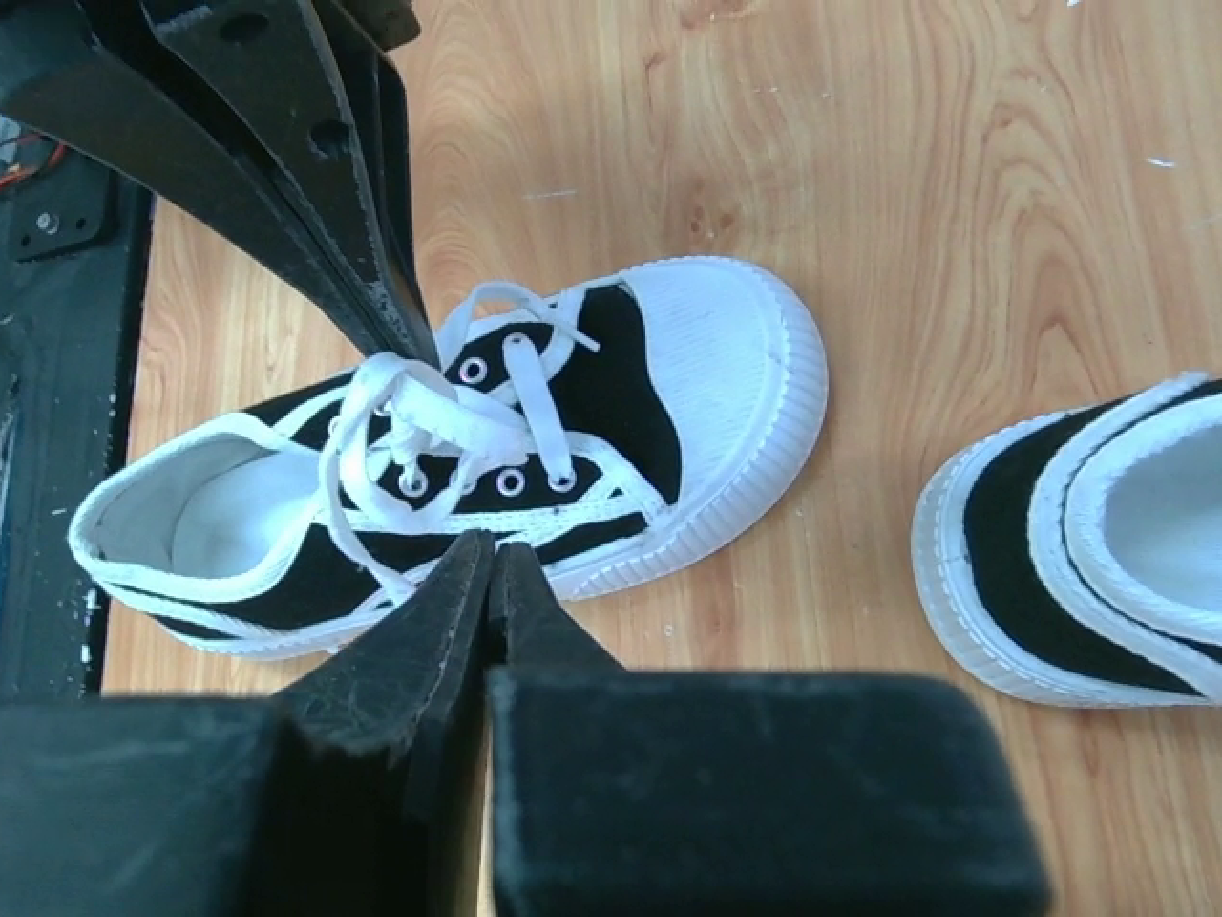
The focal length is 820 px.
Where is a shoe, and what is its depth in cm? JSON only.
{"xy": [606, 438], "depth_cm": 25.0}
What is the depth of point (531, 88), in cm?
34.0
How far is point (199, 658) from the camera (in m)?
0.339
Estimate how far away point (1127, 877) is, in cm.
21.1
